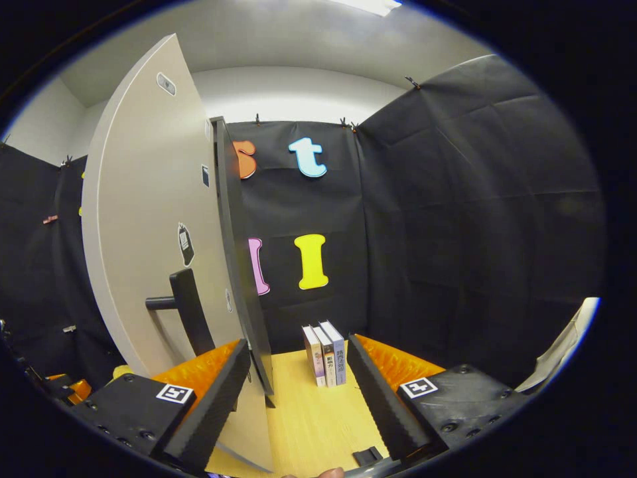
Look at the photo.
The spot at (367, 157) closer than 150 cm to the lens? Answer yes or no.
Yes.

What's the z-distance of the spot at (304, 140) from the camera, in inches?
Estimated at 43.4 in.

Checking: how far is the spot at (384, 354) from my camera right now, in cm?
I'd estimate 10.7 cm.

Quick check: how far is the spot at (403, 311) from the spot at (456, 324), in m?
Roughly 0.322 m.

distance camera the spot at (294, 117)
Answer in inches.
Maybe 44.1 in.

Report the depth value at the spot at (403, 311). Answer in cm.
Depth: 93.4 cm.

